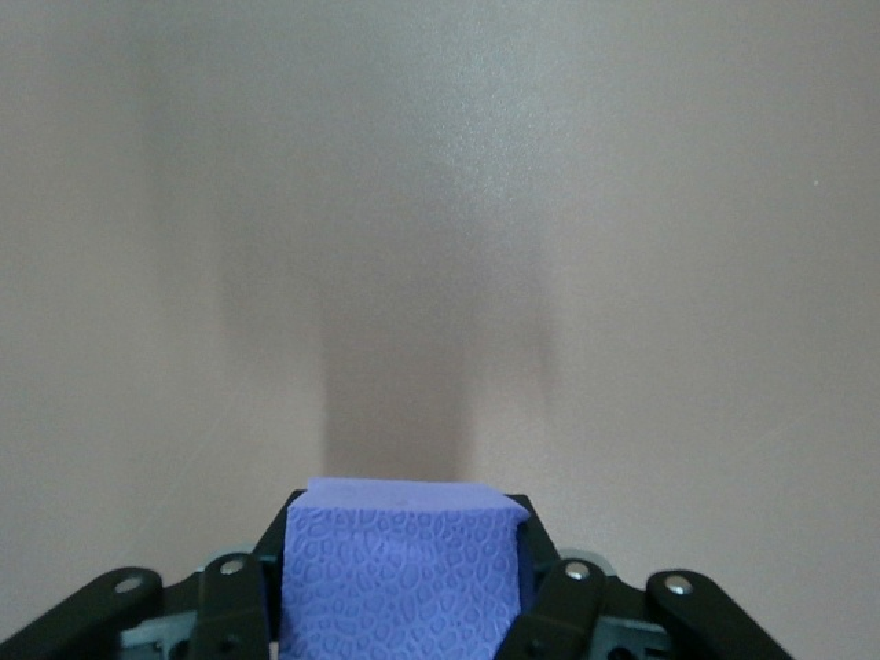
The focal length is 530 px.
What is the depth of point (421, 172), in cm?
24.3
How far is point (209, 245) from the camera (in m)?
0.248
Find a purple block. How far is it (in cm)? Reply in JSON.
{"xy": [399, 571], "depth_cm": 12.4}
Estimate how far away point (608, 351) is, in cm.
23.4
